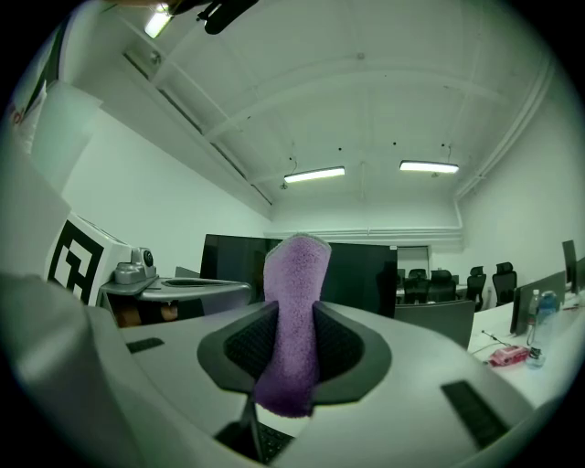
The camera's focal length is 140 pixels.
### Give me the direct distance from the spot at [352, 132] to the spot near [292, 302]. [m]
2.87 meters

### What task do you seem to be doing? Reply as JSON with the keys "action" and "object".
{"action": "holding in the gripper", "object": "soft-looking purple item"}

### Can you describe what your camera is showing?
A gripper with dark fingers holds a fuzzy-looking purple item above a pale desk, in an office with monitors, black chairs and ceiling lights.

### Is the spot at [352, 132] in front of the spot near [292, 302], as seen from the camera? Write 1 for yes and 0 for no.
0

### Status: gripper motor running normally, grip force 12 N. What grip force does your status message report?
12 N

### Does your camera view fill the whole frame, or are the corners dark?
The corners are dark.

